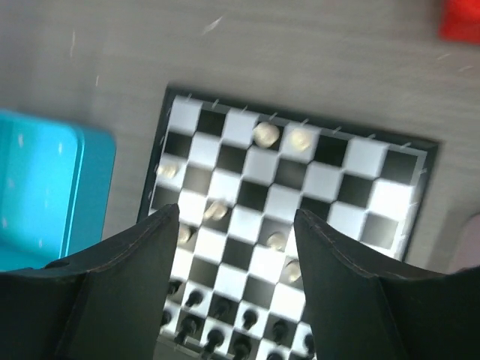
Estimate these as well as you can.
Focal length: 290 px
- Suppose the left side of the image were blacked out. Would the part of the board located at (x=361, y=176) be hidden?
- no
- To find the board located at (x=361, y=176) in a copy of this photo rotated 180 degrees, should you look on the left or right?
- left
